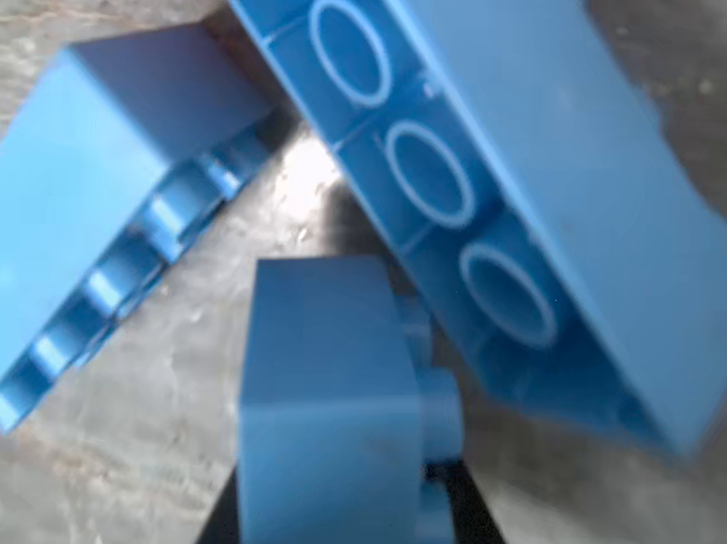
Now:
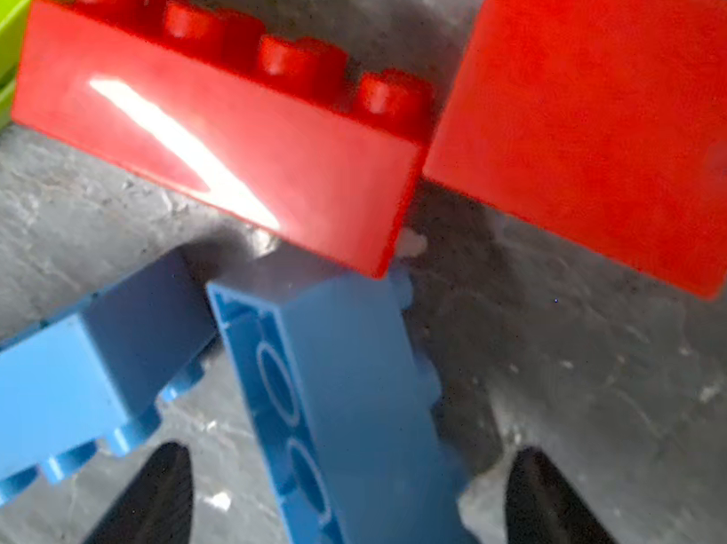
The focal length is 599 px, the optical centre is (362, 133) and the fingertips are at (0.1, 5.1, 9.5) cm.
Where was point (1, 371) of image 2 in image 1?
[4, 174]
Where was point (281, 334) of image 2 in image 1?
out of view
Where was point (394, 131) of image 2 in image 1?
out of view
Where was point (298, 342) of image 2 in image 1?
out of view
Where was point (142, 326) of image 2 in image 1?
[161, 70]
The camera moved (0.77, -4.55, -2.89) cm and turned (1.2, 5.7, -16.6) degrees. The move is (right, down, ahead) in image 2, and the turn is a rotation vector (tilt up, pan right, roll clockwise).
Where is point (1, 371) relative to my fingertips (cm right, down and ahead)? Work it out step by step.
In image 1: (4, 174)
Lens distortion: small
With the camera's turn undone = (4, 174) rotated by (-1.2, -5.7, 16.6) degrees = (-80, 70)
Shift in y = 70 - 371 = -301 px
Pixels from centre = 70 - 133 = -63 px
Depth = (focal length * move down - pixels from centre * move ahead) / shift = (599 * (-4.55) - (-63) * (-2.89)) / (-301) = (-2725.45 - 182.07) / (-301) = -2907.52 / (-301) = 9.7 cm
Right of the camera ~ -5.8 cm
Down from the camera ~ 3.6 cm
Offset = (right, down, depth) - fingertips = (-5.8, 3.6, 9.7) - (0.1, 5.1, 9.5) = (-5.9, -1.5, 0.2) cm
Would the fingertips close on that exact spot? no
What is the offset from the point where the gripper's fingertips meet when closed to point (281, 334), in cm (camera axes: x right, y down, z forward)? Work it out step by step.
In image 1: out of view, so can't triangulate
Depth by eye ~ 8.2 cm
Right of the camera = (x - centre x) * depth / focal length = (281 - 362) * 8.2 / 599 = -1.1 cm
Down from the camera = (y - centre y) * depth / focal length = (334 - 133) * 8.2 / 599 = 2.8 cm
Offset = (right, down, depth) - fingertips = (-1.1, 2.8, 8.2) - (0.1, 5.1, 9.5) = (-1.2, -2.3, -1.3) cm
Would the fingertips close on that exact spot? no
